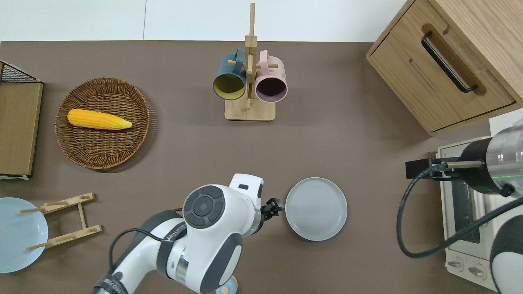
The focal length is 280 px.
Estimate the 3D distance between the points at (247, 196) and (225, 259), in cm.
14.3
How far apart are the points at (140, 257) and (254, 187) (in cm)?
23.6
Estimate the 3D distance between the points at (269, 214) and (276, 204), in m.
0.033
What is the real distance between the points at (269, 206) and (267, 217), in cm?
4.0
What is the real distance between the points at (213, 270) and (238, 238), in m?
0.066
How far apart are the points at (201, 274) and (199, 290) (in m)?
0.029
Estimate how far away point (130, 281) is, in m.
0.445
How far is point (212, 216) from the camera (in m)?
0.418
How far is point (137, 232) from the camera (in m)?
0.471
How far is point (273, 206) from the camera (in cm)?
65.0
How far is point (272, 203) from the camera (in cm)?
65.1
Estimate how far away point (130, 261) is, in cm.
44.6
